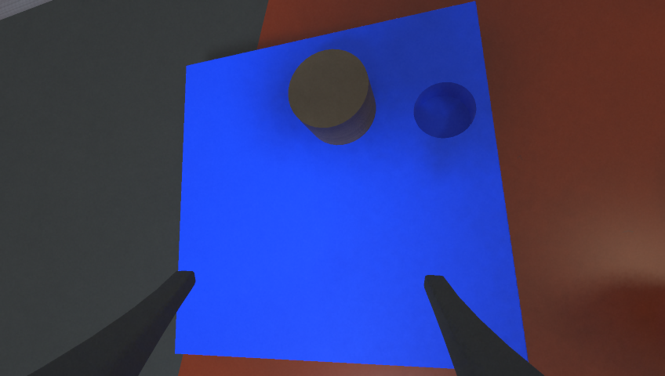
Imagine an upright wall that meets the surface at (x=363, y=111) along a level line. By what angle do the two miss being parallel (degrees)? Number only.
0
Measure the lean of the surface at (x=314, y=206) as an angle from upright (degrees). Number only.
90
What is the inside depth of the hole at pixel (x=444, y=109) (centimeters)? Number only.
2
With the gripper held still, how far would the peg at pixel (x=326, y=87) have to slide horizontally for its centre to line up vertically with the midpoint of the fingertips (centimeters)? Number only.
10
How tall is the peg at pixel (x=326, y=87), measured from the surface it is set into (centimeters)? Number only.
3
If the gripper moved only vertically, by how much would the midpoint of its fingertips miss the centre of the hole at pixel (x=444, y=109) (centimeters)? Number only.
11
